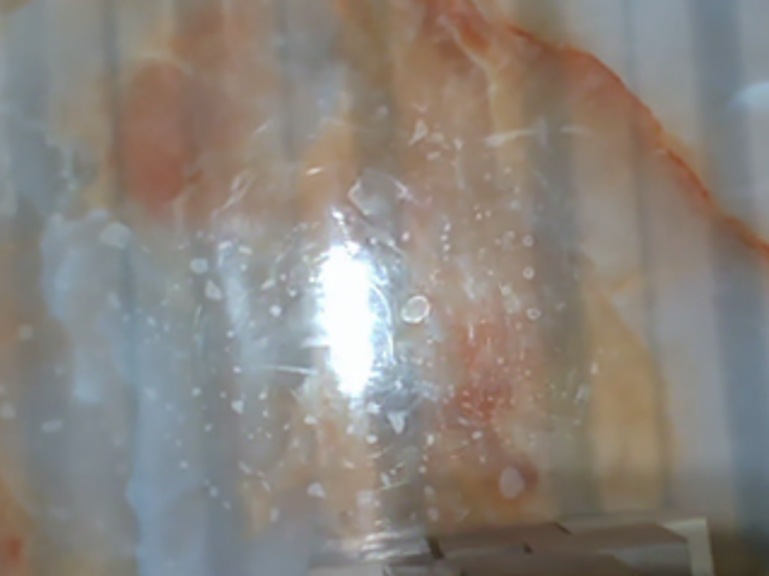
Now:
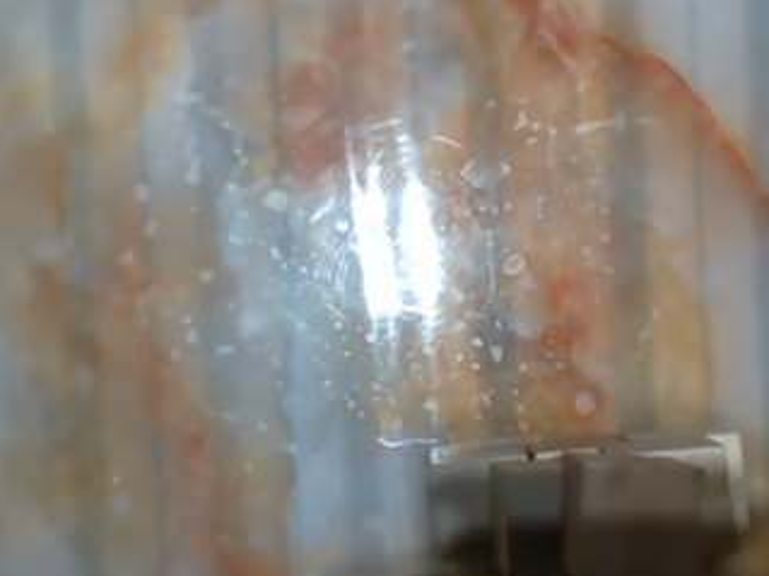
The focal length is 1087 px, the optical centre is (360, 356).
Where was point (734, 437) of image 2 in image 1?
[698, 524]
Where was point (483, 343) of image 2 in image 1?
[380, 409]
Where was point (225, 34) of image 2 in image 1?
[48, 32]
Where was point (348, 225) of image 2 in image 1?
[206, 264]
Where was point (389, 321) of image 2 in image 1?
[261, 384]
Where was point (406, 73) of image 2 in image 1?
[276, 75]
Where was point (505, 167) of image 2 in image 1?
[401, 188]
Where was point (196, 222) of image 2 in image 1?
[13, 265]
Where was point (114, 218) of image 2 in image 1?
out of view
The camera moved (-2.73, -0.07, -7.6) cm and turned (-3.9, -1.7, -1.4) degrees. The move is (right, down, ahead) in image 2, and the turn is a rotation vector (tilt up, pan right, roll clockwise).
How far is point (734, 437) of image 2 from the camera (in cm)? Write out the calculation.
Same point in image 1: (698, 524)
Lens distortion: small
With the camera's turn undone = (698, 524) rotated by (3.9, 1.7, 1.4) degrees = (727, 459)
Parallax in y = 459 − 437 = 22 px
Pixels from centre = 459 − 356 = 103 px
Depth = (focal length × move down − pixels from centre × move ahead) ÷ parallax = (1087 × (-0.07) − 103 × (-7.6)) ÷ 22 = (-76.09 − (-782.8)) ÷ 22 = 706.71 ÷ 22 = 32.1 cm
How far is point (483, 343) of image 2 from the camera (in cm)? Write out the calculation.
Same point in image 1: (380, 409)
Lens distortion: small
With the camera's turn undone = (380, 409) rotated by (3.9, 1.7, 1.4) degrees = (412, 336)
Parallax in x = 412 − 483 = -71 px
Pixels from centre = 412 − 360 = 52 px
Depth = (focal length × move right − pixels from centre × move ahead) ÷ parallax = (1087 × (-2.73) − 52 × (-7.6)) ÷ (-71) = (-2967.51 − (-395.2)) ÷ (-71) = -2572.31 ÷ (-71) = 36.2 cm
